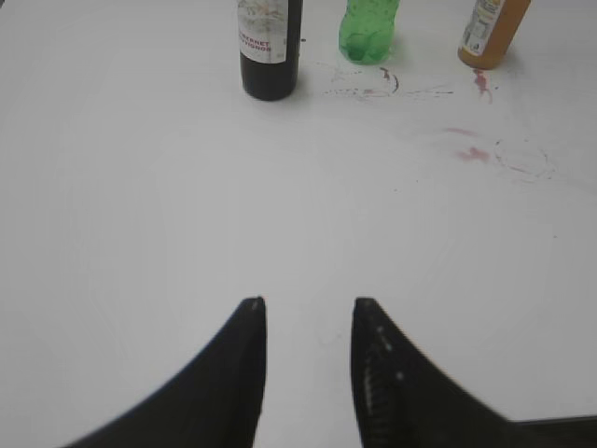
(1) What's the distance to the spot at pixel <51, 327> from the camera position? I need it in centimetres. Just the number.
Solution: 33.0
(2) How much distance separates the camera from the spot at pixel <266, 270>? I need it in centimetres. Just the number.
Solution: 36.9
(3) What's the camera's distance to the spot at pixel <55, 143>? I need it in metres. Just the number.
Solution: 0.441
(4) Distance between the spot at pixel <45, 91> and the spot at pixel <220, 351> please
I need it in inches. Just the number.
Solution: 19.4
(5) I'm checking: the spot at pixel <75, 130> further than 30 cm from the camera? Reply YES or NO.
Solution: YES
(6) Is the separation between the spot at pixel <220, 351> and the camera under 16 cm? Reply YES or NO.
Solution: YES
